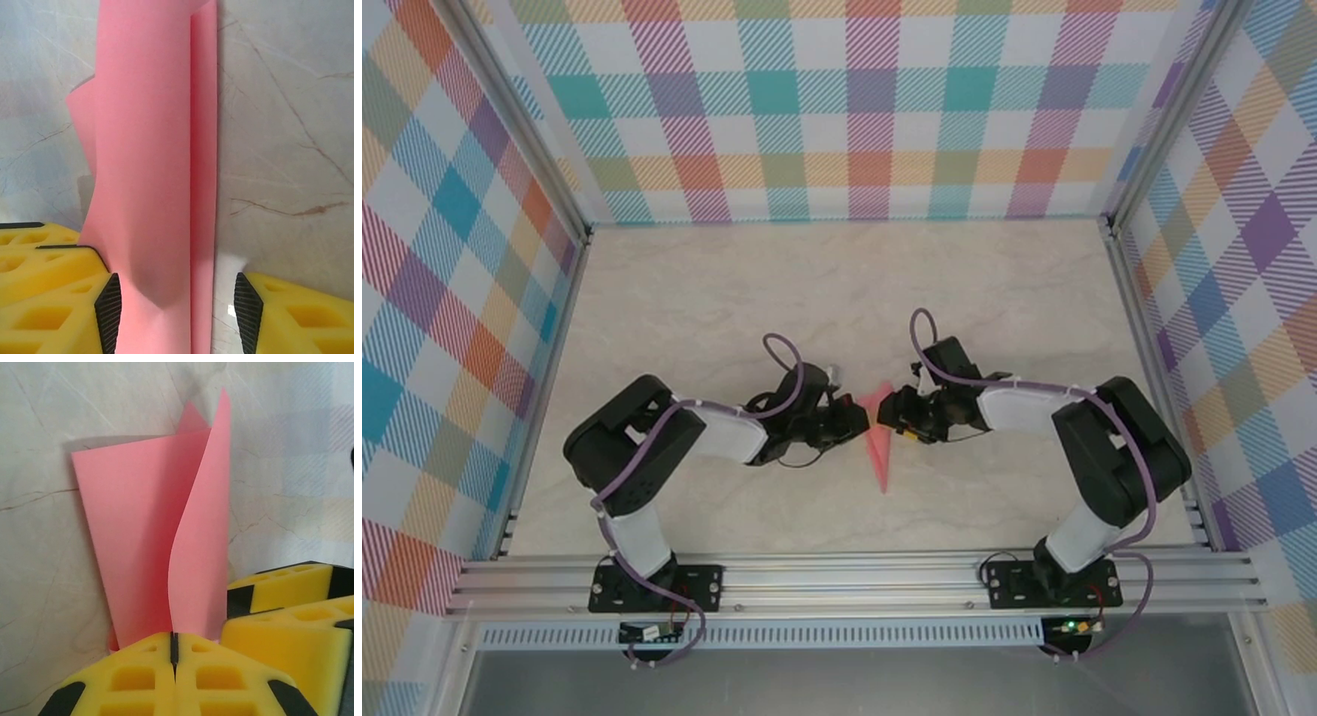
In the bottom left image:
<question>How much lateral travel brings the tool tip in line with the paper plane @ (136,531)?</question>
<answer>Roughly 0.5 inches left for the paper plane @ (136,531).</answer>
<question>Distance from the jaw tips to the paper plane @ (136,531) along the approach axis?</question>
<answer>Around 0.6 inches forward.</answer>
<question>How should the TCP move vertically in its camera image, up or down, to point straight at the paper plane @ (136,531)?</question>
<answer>In the picture, up.</answer>
